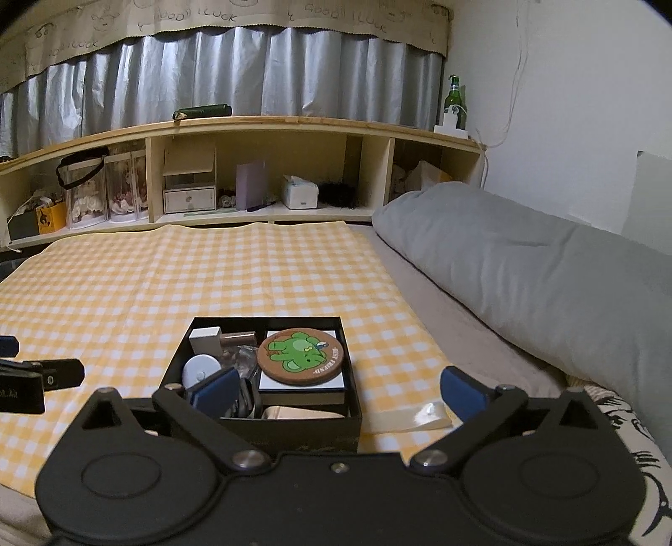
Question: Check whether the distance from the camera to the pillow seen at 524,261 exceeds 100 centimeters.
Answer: No.

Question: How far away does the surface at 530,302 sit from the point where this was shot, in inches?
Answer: 16.4 inches.

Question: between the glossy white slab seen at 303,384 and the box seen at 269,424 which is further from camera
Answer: The glossy white slab.

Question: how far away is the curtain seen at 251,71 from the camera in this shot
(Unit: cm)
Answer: 87.3 centimeters.

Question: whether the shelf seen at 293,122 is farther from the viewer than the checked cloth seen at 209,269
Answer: Yes.

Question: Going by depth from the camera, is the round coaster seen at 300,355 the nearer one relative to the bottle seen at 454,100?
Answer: Yes.

